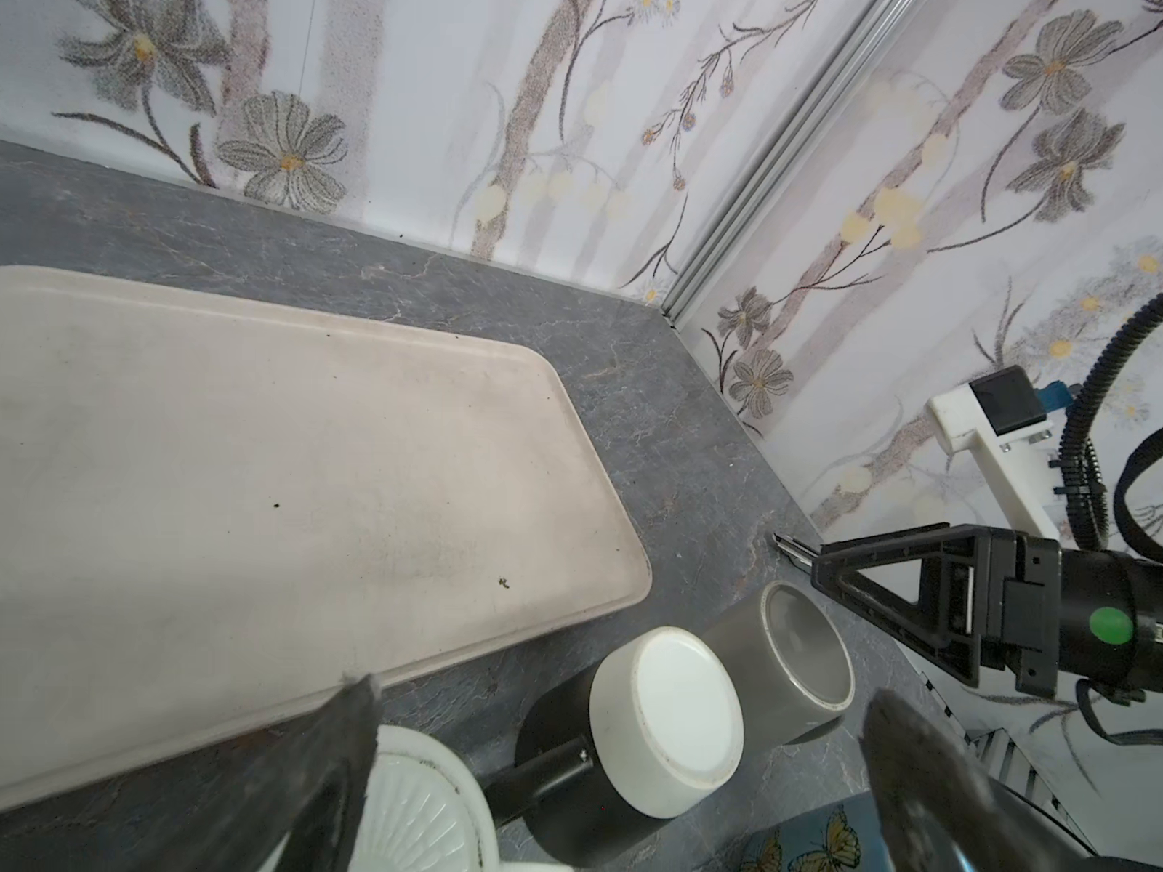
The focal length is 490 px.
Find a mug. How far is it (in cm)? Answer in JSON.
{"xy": [629, 743], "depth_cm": 16.5}
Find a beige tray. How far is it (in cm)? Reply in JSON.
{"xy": [232, 501], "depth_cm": 26.6}
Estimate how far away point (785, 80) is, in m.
0.69
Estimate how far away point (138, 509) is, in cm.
24.0
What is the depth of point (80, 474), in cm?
23.5
